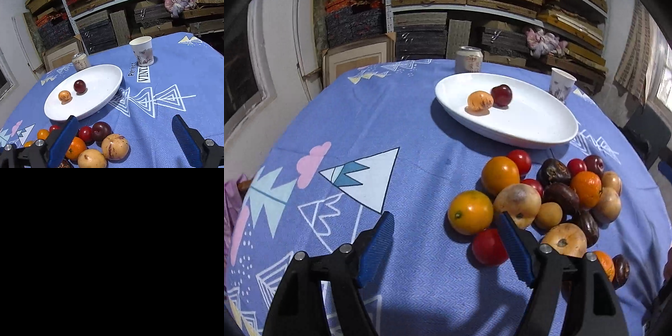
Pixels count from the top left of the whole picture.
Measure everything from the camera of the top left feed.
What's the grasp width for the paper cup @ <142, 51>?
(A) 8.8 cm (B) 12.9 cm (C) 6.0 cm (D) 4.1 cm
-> (C) 6.0 cm
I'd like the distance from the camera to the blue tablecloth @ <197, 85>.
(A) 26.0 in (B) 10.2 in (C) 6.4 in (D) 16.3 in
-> (B) 10.2 in
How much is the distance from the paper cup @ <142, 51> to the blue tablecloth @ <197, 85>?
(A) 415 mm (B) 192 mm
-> (B) 192 mm
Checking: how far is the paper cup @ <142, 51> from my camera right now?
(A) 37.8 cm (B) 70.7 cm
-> (A) 37.8 cm
